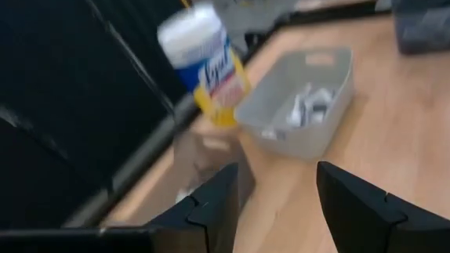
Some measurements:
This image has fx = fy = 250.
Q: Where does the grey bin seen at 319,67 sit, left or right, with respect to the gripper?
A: Hmm, right.
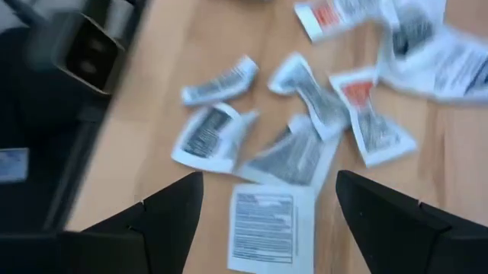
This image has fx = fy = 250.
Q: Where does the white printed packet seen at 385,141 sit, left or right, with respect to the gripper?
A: Hmm, right.
